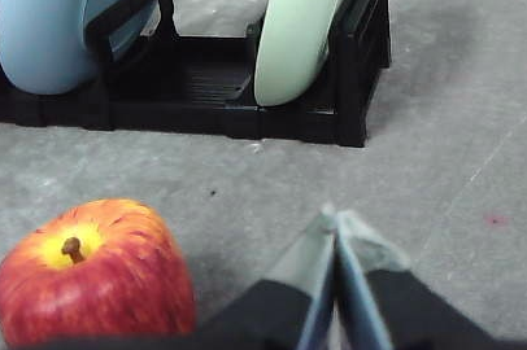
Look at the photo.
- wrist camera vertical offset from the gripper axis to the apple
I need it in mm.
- Around 55 mm down, I think.
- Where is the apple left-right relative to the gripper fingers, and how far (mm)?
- It's 85 mm to the left.
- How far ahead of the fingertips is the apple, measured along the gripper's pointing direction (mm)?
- That'd be 56 mm.
